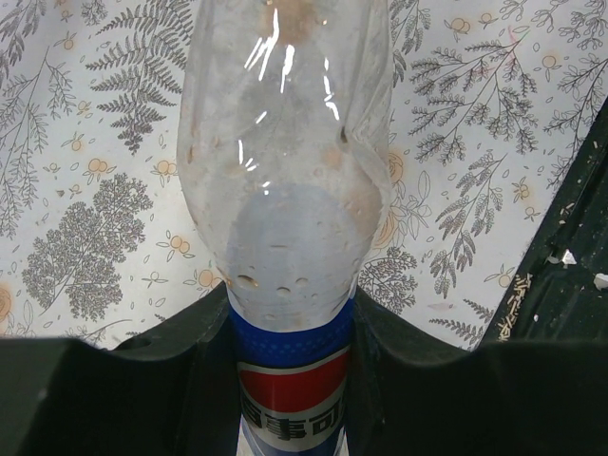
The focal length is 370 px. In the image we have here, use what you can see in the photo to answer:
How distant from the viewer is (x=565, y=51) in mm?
262

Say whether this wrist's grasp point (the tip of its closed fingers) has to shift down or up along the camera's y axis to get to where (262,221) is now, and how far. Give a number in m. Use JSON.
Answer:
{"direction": "up", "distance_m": 0.020}

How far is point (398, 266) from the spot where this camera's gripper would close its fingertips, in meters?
0.140

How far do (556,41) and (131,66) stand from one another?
32.4cm

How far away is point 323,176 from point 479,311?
0.781ft

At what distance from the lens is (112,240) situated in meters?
0.296

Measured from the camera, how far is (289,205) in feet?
0.219

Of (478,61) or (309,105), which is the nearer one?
(309,105)

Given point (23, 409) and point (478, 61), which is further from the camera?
point (478, 61)

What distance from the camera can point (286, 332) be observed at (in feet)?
0.267

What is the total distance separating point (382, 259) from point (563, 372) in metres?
0.241

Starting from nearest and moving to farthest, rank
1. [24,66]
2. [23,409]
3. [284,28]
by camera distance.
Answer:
[23,409], [284,28], [24,66]

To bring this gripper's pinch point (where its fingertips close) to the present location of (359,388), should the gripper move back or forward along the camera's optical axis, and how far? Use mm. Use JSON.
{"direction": "back", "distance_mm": 67}

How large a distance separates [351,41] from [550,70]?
10.71 inches

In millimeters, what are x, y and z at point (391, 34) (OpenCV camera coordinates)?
(72, -148, 277)

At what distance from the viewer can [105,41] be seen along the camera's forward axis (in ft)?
1.010

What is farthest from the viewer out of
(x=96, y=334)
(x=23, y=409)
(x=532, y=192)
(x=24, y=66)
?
(x=24, y=66)

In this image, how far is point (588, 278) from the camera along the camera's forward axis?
25.5 cm

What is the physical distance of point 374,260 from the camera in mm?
269

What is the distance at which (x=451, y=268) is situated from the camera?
263mm

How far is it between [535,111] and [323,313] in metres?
0.265

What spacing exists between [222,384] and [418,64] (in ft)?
0.876

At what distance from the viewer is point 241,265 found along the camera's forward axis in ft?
0.239

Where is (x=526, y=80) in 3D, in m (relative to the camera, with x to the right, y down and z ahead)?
(0.165, -0.108, 0.264)

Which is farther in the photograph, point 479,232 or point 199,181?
point 479,232

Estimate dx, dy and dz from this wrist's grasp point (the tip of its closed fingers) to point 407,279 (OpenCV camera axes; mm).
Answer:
(80, 17, 117)

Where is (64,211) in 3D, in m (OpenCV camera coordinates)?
(-0.191, -0.017, 0.303)
